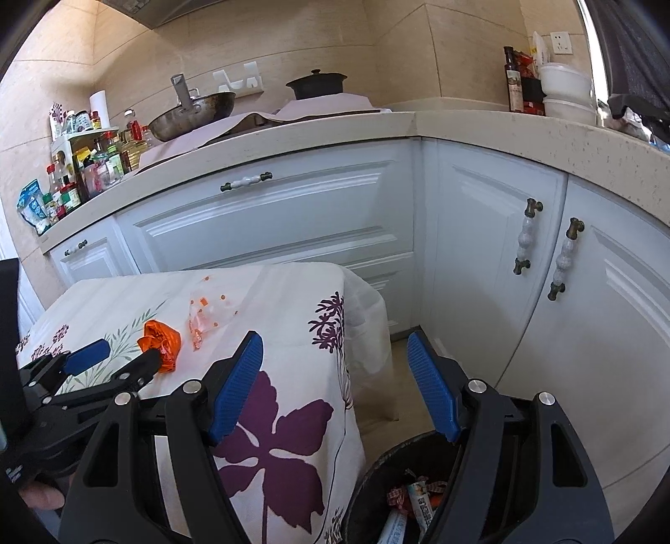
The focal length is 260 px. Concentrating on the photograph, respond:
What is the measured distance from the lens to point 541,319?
0.30m

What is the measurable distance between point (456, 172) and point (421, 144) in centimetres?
14.3

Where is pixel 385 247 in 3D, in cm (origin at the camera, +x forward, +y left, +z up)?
(68.0, -13.2, 6.1)

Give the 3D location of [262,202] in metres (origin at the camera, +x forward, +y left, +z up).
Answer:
(0.554, 0.166, 0.152)

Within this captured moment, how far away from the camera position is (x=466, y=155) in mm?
402

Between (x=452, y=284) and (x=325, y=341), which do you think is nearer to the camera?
(x=325, y=341)

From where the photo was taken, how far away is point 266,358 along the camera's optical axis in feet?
0.66

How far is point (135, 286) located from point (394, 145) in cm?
60.6

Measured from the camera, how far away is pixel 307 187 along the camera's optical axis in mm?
558

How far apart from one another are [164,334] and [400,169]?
0.57m

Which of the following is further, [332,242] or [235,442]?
[332,242]

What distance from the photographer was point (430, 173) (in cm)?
55.8

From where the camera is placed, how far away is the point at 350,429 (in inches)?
8.86

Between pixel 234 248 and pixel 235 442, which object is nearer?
pixel 235 442

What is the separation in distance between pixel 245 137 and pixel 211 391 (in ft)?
1.69

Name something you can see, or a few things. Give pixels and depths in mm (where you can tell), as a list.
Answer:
- dark trash bin (402, 494)
- wrapper (161, 341): 189 mm

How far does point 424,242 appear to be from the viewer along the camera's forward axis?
687mm

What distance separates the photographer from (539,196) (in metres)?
0.26
